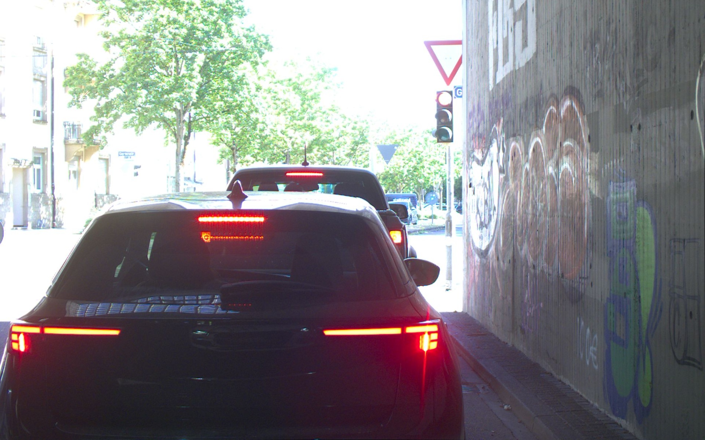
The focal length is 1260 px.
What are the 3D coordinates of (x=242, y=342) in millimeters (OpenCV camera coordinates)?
(-365, 430, 4283)

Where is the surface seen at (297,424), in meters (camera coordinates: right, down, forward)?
(-0.18, 0.71, 4.27)

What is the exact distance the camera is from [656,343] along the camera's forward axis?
282 inches

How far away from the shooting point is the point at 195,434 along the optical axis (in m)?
4.35

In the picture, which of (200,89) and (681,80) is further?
(200,89)

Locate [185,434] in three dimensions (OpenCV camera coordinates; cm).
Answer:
(-57, 75, 433)

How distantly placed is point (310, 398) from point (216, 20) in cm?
5130

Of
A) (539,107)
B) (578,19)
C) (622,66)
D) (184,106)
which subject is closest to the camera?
(622,66)

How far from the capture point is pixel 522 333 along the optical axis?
474 inches

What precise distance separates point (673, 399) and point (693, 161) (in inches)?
51.4

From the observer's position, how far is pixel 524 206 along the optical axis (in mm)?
11855

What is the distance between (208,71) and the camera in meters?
54.3

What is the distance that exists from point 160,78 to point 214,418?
56596 mm

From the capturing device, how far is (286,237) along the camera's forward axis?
484 cm

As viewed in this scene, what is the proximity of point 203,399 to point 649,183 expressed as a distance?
150 inches

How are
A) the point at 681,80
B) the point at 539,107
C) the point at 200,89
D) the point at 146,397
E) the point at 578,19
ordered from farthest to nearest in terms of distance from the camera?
the point at 200,89 > the point at 539,107 > the point at 578,19 > the point at 681,80 > the point at 146,397

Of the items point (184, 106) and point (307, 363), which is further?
point (184, 106)

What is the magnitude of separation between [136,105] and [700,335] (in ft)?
171

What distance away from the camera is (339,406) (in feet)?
14.4

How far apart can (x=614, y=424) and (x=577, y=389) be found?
1.51m

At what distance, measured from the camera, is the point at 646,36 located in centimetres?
735

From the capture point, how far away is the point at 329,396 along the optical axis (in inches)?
170

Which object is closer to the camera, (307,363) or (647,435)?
(307,363)
